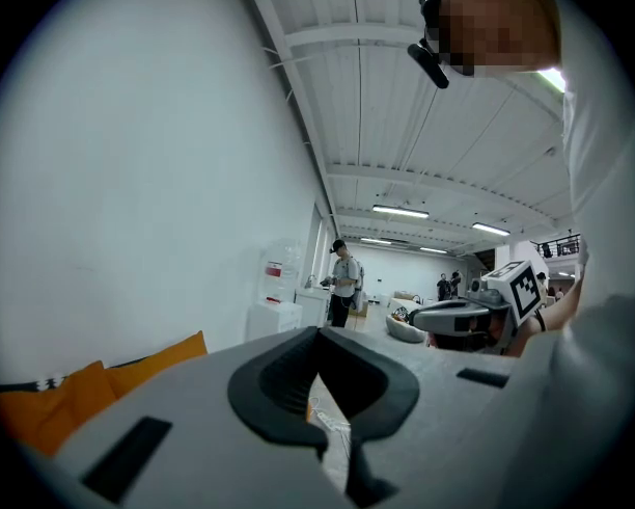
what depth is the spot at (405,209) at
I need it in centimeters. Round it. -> roughly 304 centimetres
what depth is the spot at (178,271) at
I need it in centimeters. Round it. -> roughly 62 centimetres
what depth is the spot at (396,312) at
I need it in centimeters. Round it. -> roughly 326 centimetres
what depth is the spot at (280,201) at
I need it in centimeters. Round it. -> roughly 155 centimetres
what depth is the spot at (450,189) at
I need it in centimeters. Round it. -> roughly 209 centimetres
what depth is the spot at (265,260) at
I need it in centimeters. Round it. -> roughly 129 centimetres
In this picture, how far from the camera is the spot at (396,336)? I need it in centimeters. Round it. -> roughly 290 centimetres
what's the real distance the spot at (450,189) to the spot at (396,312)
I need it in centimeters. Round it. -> roughly 275 centimetres
